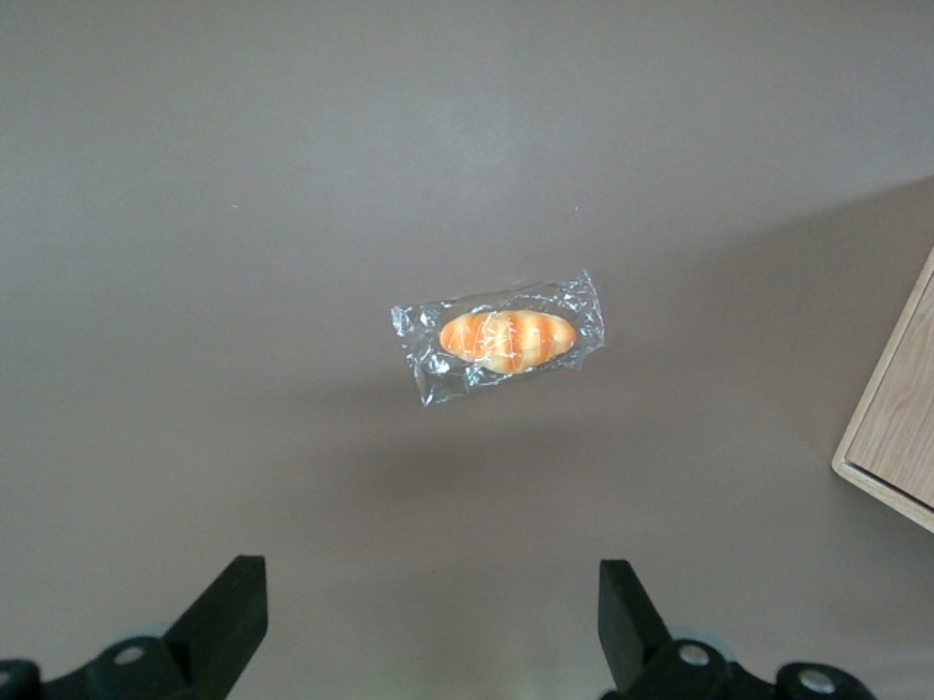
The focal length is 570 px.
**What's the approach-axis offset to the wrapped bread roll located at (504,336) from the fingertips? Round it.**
16 inches

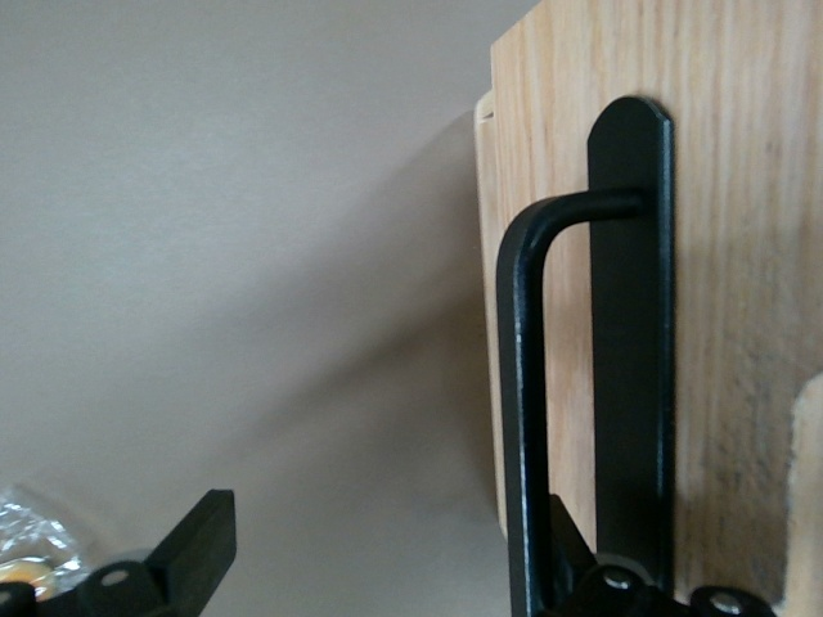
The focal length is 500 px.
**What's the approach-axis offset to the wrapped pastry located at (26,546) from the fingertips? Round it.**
6 inches

